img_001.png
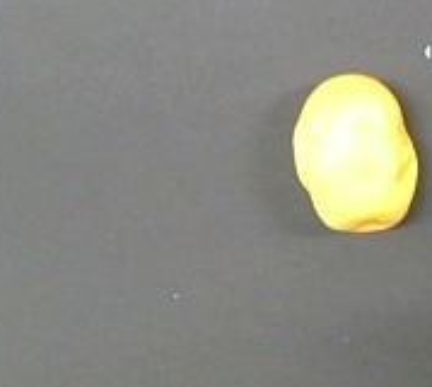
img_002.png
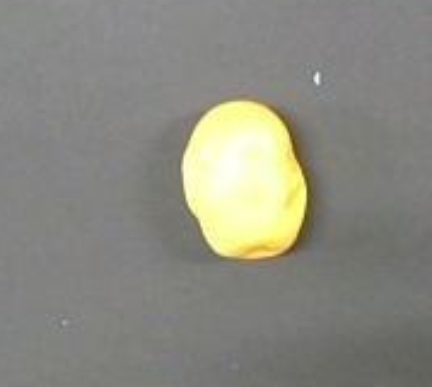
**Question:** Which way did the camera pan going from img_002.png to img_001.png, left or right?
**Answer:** left

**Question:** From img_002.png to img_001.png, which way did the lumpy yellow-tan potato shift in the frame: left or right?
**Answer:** right

